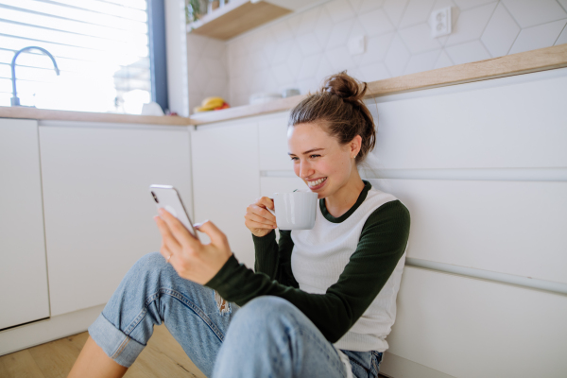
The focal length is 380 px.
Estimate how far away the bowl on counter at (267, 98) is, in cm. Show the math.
Edges: (249, 100), (282, 95)
Real span ≈ 15.5 cm
Span in the image = √((282 − 249)² + (100 − 95)²) = 33 px
Distance = focal length × real span ÷ span in the image = 380 × 15.5 ÷ 33 = 178.5 cm
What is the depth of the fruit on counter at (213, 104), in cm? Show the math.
Edges: (193, 109), (229, 105)
Real span ≈ 17.7 cm
Span in the image = √((229 − 193)² + (109 − 105)²) = 36 px
Distance = focal length × real span ÷ span in the image = 380 × 17.7 ÷ 36 = 186.8 cm
